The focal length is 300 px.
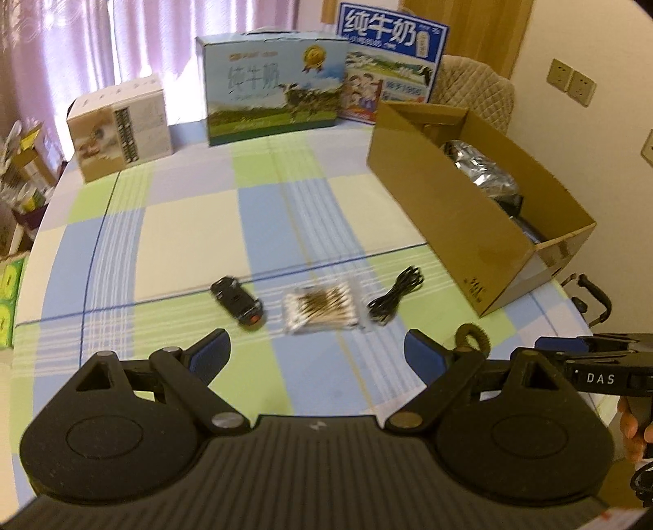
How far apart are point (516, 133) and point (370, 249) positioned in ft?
2.797

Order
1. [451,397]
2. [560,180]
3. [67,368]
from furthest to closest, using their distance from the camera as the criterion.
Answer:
[560,180] > [67,368] > [451,397]

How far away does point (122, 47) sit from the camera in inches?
34.72

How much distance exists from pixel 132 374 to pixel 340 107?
684 millimetres

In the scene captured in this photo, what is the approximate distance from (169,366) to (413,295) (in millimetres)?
320

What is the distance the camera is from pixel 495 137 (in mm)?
453

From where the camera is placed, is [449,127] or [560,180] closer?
[449,127]

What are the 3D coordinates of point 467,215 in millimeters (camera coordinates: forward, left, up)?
(323, -175, 52)

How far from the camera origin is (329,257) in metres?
0.380

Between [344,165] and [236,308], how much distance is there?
33.7 cm

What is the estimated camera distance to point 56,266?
1.020ft

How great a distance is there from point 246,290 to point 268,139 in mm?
359

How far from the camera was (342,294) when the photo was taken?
1.062 feet

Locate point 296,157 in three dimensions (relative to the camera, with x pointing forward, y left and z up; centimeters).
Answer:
(52.3, 3.9, 18.3)

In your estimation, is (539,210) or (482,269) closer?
(482,269)

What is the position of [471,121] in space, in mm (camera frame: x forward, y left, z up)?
(496, -298, 269)

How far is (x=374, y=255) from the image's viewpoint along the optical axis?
39.2 centimetres

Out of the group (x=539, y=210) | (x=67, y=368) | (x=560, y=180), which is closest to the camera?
(x=67, y=368)

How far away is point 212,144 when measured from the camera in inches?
20.45

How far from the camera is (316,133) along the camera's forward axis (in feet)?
1.938

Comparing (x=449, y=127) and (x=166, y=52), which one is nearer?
(x=449, y=127)

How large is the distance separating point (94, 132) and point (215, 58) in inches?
9.29

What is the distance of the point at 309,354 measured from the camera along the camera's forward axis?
29.4cm
